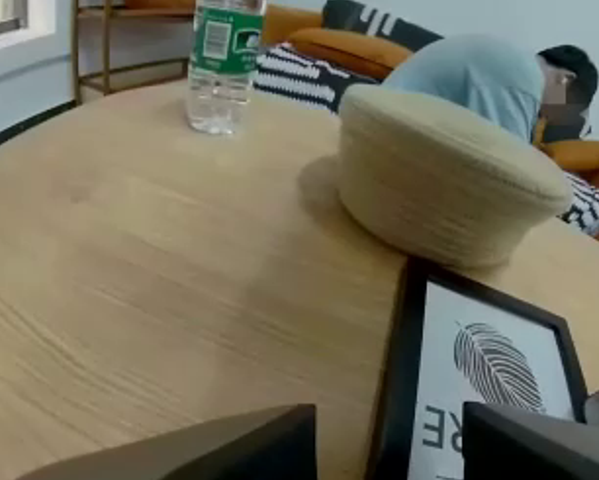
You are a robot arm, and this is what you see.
Input: please estimate depth for the point at <130, 334>
Use cm. Tell me briefly.
Output: About 15.1 cm from the camera.
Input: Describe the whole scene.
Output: A light wooden table fills most of the view, with a labelled plastic bottle, a beige hat and a framed leaf print on it. Behind it, a person in a light blue top and dark headwear is near orange and black-and-white patterned cushions. Dark gripper fingers reach in from the bottom edge.
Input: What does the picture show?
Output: A round wooden table holds a beige hat, a clear bottle with a green label and a black-framed leaf print, with a person in light blue behind it.
Input: Where along the depth axis is the bottle near <228, 10>, counting from the camera in cm? Tell me briefly.
Output: 24.5 cm from the camera.
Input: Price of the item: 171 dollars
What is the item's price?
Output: 171 dollars
